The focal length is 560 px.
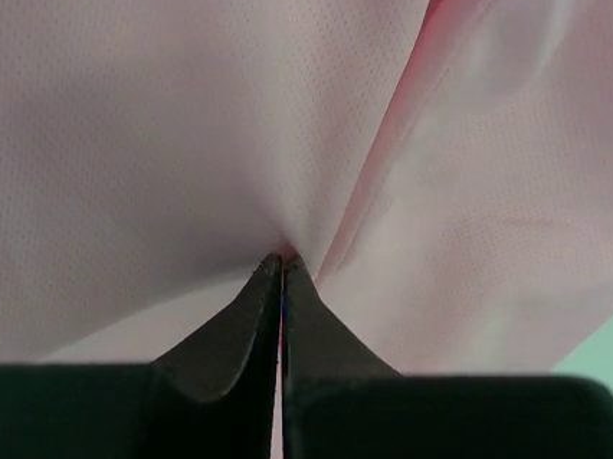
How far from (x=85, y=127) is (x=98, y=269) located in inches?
1.54

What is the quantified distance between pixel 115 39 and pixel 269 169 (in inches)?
1.77

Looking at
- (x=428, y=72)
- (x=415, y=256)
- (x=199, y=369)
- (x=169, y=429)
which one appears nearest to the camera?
(x=169, y=429)

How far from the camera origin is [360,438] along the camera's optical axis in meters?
0.033

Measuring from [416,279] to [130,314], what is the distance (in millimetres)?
81

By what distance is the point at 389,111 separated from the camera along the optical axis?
0.443ft

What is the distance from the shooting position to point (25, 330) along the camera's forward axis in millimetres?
143

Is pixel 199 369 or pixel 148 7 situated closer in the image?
pixel 199 369

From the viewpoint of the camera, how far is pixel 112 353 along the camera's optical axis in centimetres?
15.5

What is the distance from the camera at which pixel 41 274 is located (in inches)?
5.28

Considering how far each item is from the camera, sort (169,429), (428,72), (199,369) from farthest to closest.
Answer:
(428,72), (199,369), (169,429)

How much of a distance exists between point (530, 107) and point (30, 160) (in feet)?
0.397

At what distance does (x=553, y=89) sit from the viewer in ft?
0.472

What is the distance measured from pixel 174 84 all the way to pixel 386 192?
6.0 cm

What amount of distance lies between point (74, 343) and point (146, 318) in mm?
20

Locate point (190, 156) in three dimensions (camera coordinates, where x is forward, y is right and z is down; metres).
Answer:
(0.128, -0.026, -0.017)

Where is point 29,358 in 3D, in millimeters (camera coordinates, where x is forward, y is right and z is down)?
(149, -73, 34)

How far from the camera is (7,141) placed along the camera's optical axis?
0.367 ft

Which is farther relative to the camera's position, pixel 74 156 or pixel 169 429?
pixel 74 156

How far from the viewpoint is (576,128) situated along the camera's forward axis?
150mm

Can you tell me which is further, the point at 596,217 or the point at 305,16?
the point at 596,217

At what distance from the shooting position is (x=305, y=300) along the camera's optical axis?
0.368 feet

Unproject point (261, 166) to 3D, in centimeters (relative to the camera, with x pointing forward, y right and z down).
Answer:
(13.3, -1.1, -1.5)
